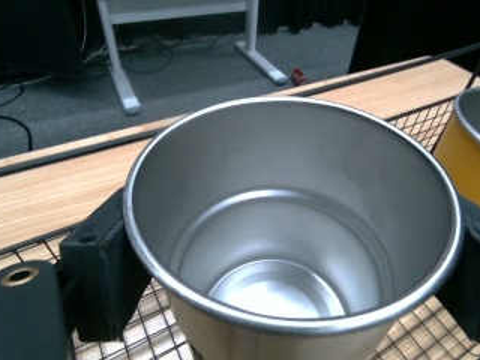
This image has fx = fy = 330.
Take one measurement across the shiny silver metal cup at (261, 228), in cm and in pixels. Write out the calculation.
True size ~ 6.8 cm
Endpoints: (126, 228), (461, 228)
Apparent size = 461 - 126 = 335 px
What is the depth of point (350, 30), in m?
2.21
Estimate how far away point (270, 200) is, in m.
0.12
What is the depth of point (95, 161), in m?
0.30
